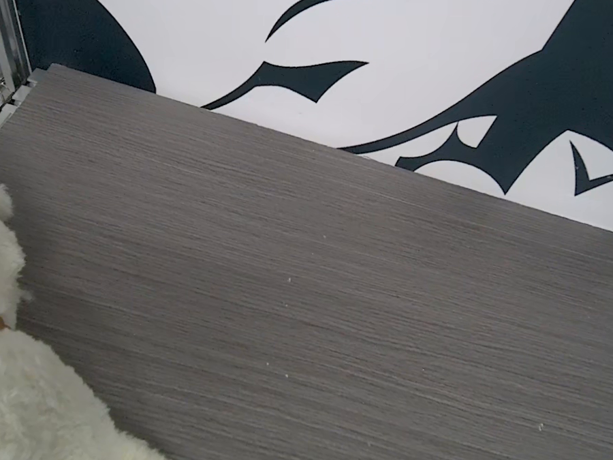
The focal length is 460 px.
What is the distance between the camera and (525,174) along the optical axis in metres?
0.506

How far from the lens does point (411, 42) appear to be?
0.419 metres

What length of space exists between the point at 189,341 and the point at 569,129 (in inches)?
15.44

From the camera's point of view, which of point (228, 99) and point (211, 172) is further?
point (228, 99)

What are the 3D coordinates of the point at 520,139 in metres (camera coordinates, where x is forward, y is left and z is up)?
(0.478, -0.201, 0.082)

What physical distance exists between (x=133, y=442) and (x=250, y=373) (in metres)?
0.091

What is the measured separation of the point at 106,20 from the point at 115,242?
218 millimetres

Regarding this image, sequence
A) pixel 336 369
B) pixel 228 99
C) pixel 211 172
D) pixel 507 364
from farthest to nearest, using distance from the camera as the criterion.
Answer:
1. pixel 228 99
2. pixel 211 172
3. pixel 507 364
4. pixel 336 369

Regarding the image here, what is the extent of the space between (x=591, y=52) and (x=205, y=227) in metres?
0.346

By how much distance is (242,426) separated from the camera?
28.9cm

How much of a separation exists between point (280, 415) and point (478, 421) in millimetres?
142

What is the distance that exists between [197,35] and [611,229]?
47.4cm

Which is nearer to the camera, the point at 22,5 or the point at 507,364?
the point at 507,364

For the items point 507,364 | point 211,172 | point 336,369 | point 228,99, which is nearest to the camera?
point 336,369

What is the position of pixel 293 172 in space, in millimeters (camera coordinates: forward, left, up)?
(440, 15, 52)

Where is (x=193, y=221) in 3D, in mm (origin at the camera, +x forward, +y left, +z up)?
(373, 96, 7)

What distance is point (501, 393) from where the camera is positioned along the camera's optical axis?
360mm

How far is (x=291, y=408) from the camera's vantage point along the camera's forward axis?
306 millimetres

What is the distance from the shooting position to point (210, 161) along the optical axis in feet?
1.369

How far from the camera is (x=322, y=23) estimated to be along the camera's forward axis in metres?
0.412

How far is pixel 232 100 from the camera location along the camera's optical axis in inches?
18.44

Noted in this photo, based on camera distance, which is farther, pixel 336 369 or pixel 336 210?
pixel 336 210

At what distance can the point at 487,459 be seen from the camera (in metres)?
0.326
